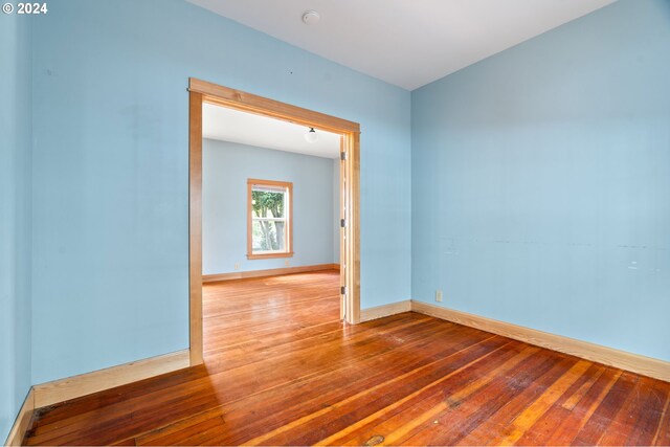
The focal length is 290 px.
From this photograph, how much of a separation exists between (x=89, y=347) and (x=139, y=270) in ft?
1.82

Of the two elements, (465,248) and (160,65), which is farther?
(465,248)

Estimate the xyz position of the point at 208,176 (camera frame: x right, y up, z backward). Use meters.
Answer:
(-2.64, 0.98, -6.13)

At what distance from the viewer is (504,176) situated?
120 inches

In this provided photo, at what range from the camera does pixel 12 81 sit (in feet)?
4.50

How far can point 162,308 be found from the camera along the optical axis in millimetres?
2213

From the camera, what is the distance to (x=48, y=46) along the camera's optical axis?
1845mm

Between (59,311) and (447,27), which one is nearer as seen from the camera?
(59,311)

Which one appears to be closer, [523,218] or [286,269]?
[523,218]

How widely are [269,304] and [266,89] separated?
112 inches

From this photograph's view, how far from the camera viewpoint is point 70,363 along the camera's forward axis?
1.90 metres

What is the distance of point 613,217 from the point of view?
2.36m

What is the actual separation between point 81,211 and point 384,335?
2.71m

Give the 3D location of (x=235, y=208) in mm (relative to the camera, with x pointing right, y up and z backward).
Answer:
(-2206, 323, -6473)

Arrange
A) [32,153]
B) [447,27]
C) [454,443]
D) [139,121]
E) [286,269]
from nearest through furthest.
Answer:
[454,443]
[32,153]
[139,121]
[447,27]
[286,269]

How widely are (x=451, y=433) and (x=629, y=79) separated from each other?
2.89 m

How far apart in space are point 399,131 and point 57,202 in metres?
3.43

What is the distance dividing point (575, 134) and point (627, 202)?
2.28 ft

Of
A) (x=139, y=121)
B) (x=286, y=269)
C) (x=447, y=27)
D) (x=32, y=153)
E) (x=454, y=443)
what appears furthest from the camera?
(x=286, y=269)

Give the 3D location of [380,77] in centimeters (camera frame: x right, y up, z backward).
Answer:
(55, 177, -357)

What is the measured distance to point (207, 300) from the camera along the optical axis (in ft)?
14.6

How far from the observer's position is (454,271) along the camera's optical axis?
3.44m

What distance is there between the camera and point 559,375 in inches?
86.5
